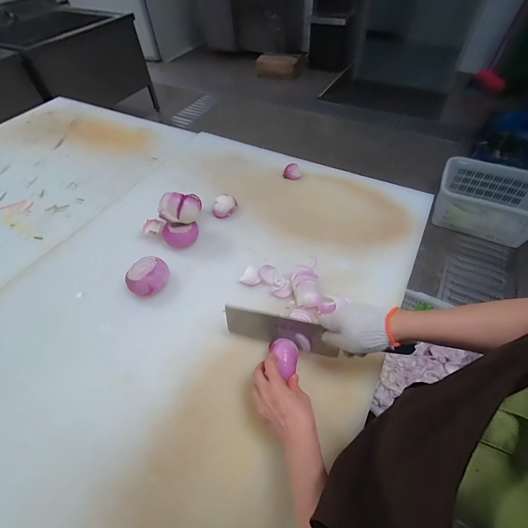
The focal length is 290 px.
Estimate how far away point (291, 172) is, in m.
0.847
